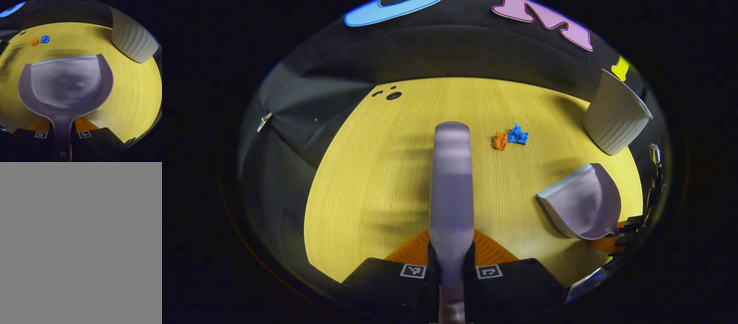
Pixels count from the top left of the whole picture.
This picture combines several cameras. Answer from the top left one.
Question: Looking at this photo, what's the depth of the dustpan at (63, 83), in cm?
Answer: Estimated at 16.0 centimetres.

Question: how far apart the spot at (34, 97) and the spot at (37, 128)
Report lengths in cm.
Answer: Estimated: 8.9 centimetres.

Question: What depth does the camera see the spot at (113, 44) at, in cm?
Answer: Maybe 22.7 centimetres.

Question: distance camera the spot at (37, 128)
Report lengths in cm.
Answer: Around 6.6 centimetres.

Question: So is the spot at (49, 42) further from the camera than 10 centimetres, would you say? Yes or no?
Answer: yes

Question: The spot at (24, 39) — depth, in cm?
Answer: Approximately 23.2 centimetres.

